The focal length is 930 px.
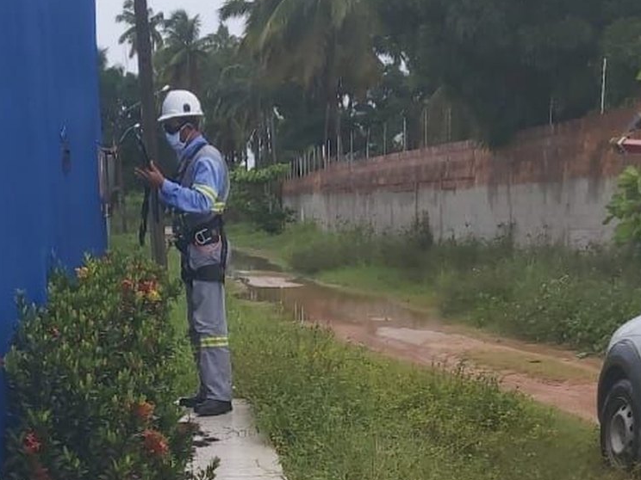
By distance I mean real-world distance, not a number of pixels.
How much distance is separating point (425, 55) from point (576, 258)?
200 inches

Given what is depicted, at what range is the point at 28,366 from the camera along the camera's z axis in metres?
2.76

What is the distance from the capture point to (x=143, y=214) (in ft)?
18.8

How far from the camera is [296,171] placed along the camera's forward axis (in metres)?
38.7

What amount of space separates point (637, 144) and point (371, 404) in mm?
2084

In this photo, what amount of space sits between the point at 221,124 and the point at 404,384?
46.2 m

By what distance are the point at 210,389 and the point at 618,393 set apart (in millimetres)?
2280

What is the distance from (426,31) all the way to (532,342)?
23.6ft

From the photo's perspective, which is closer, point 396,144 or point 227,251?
point 227,251

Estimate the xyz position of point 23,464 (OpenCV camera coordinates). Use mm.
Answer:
(-876, 665, 2702)

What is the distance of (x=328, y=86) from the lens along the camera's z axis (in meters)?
33.6

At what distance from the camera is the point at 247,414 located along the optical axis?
17.3ft

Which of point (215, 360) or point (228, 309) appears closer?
point (215, 360)

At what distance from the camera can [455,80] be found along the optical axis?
16760 millimetres

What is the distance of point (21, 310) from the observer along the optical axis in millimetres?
3011

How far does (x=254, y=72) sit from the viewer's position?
42.1m

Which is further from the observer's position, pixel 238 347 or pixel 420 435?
pixel 238 347

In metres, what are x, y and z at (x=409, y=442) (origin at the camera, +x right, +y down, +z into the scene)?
(0.46, 1.04, 4.76)

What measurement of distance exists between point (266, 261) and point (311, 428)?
23.7m

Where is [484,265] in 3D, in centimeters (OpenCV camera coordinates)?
(278, 43, 1588)

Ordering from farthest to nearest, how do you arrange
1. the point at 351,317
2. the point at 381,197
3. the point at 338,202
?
the point at 338,202 > the point at 381,197 > the point at 351,317

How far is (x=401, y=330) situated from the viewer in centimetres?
1279

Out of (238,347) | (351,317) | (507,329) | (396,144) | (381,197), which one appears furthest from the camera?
(396,144)
